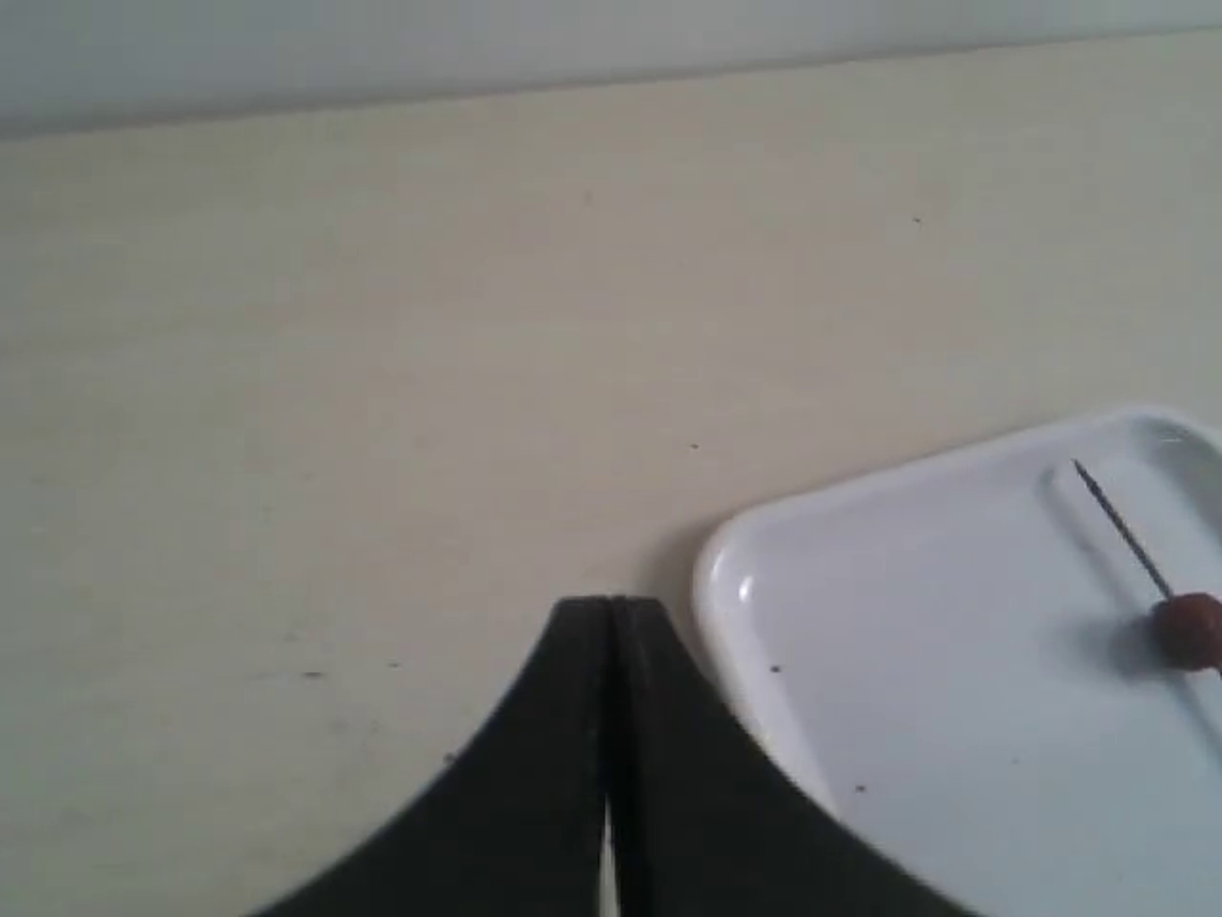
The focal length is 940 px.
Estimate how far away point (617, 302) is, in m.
0.353
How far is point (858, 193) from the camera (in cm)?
39.2
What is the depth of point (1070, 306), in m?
0.367
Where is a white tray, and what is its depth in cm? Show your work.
Location: (923, 629)
Edge pixels: (715, 662), (1158, 662)
Size in the image = 1158 - 715 = 443 px
Actual size ≈ 13.7 cm
Distance = focal length × actual size / size in the image = 940 × 13.7 / 443 = 29.1 cm
